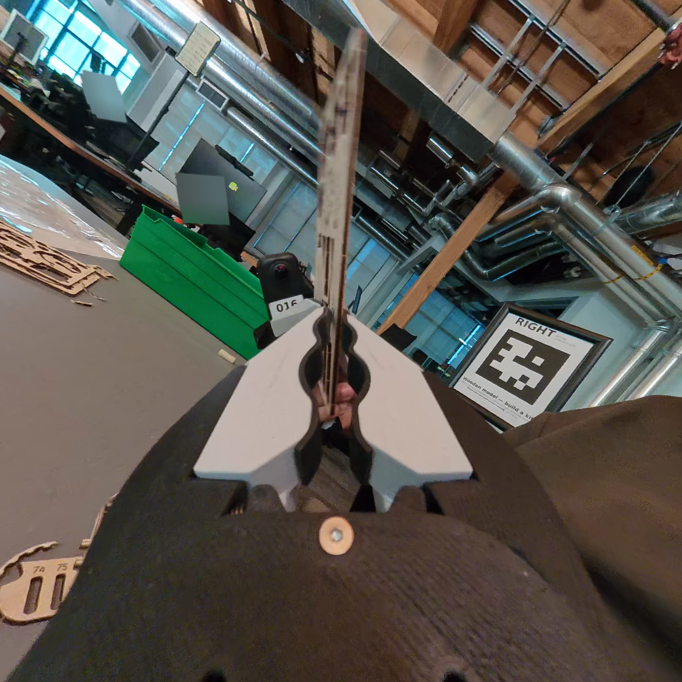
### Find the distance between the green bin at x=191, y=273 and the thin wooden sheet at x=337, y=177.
Around 0.409 metres.

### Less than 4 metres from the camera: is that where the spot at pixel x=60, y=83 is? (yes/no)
Yes.

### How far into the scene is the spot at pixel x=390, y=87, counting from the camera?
Around 2.411 metres.

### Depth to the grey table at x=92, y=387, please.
Around 0.218 metres.

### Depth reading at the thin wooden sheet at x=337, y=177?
Around 0.118 metres.

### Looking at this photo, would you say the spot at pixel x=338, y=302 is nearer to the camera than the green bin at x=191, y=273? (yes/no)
Yes.

